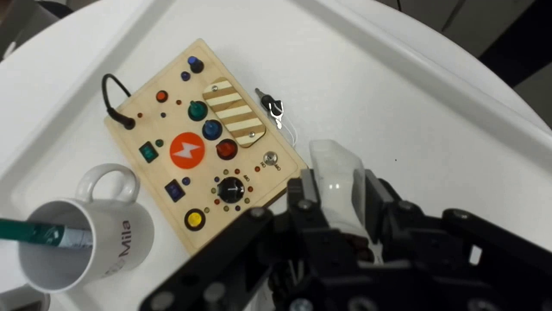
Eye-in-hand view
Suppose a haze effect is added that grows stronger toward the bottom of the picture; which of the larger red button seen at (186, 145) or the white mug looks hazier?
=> the white mug
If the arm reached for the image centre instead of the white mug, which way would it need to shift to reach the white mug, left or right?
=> left
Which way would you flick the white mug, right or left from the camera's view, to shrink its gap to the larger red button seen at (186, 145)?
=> right
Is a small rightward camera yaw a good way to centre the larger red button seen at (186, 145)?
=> no
